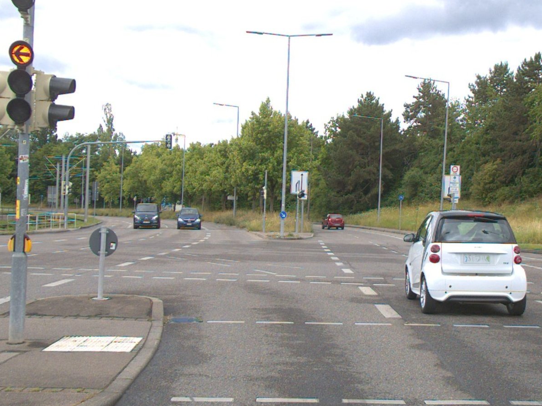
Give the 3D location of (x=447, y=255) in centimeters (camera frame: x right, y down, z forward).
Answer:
(259, 73, 1068)

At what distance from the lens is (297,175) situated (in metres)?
53.4

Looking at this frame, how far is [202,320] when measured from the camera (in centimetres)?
1023

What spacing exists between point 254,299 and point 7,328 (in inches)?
169

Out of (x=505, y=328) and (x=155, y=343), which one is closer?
(x=155, y=343)

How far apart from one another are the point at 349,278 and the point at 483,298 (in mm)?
7023

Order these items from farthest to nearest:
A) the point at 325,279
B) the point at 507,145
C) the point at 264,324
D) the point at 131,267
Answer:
the point at 507,145
the point at 131,267
the point at 325,279
the point at 264,324

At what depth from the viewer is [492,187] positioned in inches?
2760

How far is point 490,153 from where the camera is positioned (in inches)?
2811

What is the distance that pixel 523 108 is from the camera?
68140 mm

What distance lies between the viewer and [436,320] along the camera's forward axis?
34.3 feet

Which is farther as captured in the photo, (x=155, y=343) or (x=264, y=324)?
(x=264, y=324)

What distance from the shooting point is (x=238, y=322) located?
10094 mm

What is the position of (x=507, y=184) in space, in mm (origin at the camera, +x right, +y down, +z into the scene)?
(23043, -1706, 70607)

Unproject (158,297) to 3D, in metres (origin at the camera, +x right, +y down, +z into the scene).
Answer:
(-1.89, 1.52, 12.55)

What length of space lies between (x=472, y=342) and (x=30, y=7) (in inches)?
239

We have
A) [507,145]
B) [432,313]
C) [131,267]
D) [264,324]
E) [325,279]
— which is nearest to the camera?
[264,324]

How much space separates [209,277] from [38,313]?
7019mm

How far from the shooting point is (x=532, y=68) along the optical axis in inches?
2706

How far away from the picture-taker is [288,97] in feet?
141

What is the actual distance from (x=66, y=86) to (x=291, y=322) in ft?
13.8

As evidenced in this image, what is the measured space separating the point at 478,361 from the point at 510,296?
3151mm

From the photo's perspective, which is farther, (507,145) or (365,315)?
(507,145)
